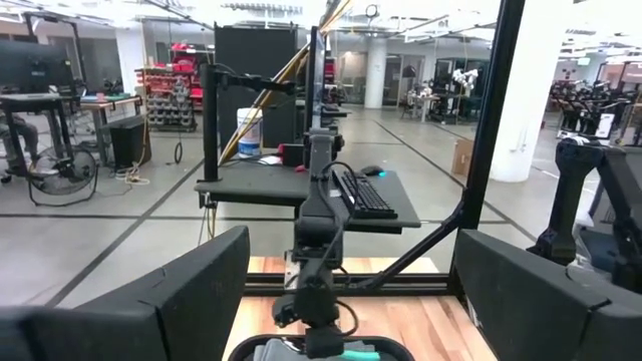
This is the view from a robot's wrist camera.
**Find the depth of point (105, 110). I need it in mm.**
3878 millimeters

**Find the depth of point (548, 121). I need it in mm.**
5152 millimeters

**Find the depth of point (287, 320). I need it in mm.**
563 millimeters

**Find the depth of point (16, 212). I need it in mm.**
2940 millimeters

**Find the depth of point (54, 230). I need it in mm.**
2704 millimeters

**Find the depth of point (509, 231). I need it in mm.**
2917 millimeters

